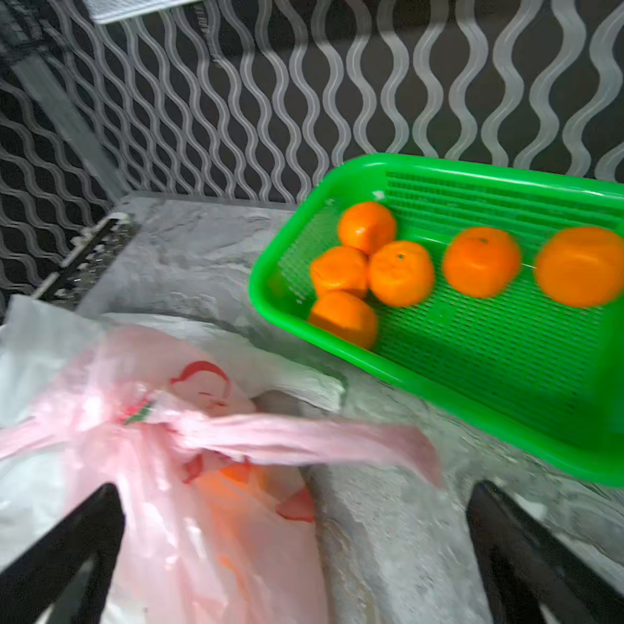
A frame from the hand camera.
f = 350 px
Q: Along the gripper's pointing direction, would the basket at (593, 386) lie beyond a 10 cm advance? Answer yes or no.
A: yes
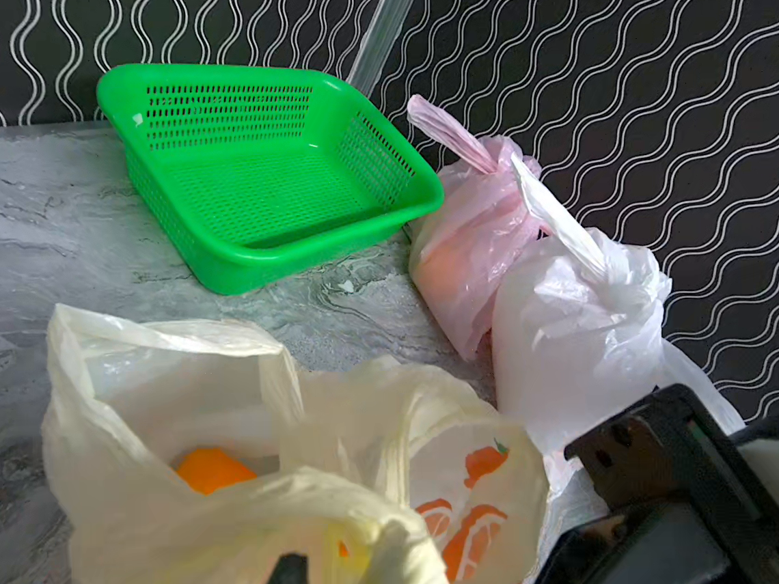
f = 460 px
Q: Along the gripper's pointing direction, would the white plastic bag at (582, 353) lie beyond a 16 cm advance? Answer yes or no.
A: yes
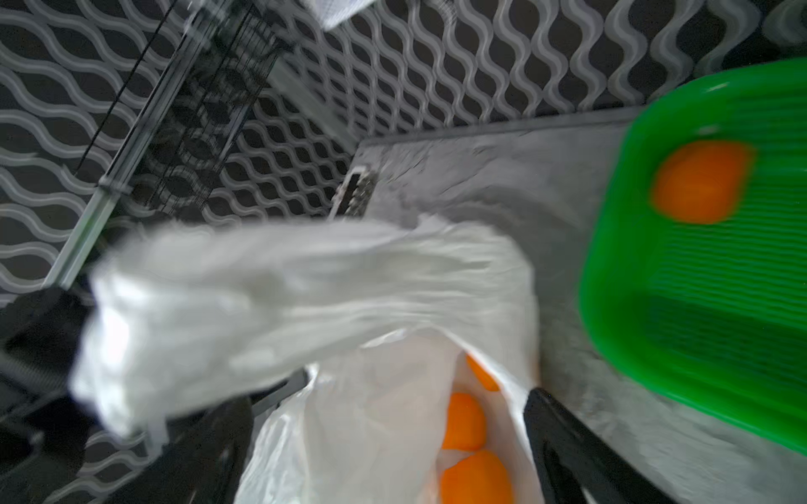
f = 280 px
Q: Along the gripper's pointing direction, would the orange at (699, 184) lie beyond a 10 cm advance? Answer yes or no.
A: yes
